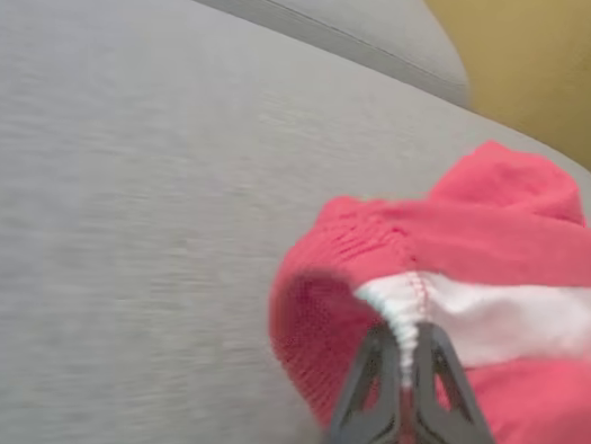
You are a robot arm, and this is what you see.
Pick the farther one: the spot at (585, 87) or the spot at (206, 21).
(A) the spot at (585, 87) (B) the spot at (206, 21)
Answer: (A) the spot at (585, 87)
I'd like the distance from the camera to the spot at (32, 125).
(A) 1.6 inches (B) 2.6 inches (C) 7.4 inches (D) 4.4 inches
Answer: (C) 7.4 inches
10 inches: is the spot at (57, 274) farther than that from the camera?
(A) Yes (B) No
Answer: (B) No
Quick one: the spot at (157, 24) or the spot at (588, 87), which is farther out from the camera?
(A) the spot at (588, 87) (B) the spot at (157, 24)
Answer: (A) the spot at (588, 87)
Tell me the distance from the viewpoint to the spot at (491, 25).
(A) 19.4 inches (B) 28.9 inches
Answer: (B) 28.9 inches
